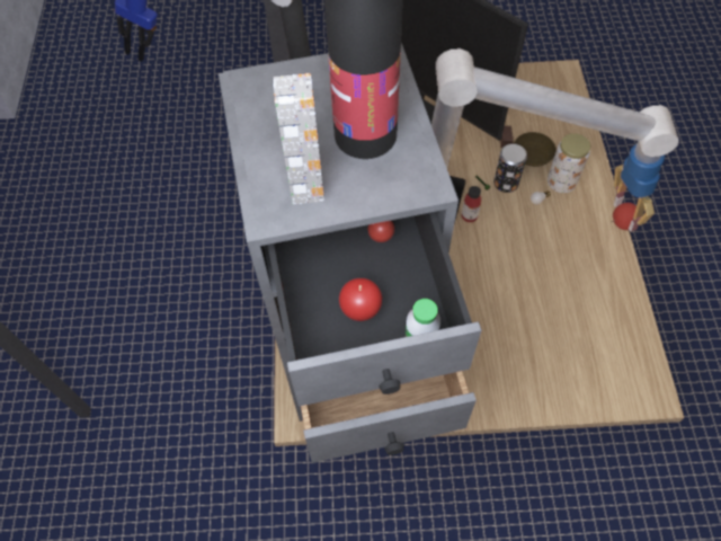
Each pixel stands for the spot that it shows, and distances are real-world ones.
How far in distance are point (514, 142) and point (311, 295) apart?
1042 millimetres

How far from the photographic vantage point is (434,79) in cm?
174.5

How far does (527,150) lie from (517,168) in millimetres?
180

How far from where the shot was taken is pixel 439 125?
1327 millimetres

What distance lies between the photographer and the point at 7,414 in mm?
2388

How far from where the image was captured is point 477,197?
1.701 m

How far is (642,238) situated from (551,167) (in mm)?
1087

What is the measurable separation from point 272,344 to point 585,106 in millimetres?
1509

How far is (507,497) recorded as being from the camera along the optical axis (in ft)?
7.292

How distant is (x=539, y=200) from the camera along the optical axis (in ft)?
5.842

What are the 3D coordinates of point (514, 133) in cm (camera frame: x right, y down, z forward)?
(41.9, -37.3, 192.4)

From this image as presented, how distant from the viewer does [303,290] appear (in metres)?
1.023

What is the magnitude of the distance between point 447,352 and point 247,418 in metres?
1.605

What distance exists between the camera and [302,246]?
1.061m

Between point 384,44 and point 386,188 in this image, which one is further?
point 386,188

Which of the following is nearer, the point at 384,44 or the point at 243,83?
the point at 384,44

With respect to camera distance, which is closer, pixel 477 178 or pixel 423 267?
pixel 423 267

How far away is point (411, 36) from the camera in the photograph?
169.4cm

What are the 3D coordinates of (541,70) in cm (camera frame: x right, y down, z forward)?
(52.3, -57.8, 204.0)

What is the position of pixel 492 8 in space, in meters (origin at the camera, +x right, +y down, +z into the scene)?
(0.273, -0.541, 1.458)

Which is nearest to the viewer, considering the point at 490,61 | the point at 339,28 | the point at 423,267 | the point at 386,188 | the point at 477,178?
the point at 339,28

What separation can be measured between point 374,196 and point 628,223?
2.984 feet

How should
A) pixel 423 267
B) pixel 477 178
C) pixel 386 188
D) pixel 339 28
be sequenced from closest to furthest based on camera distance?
1. pixel 339 28
2. pixel 386 188
3. pixel 423 267
4. pixel 477 178
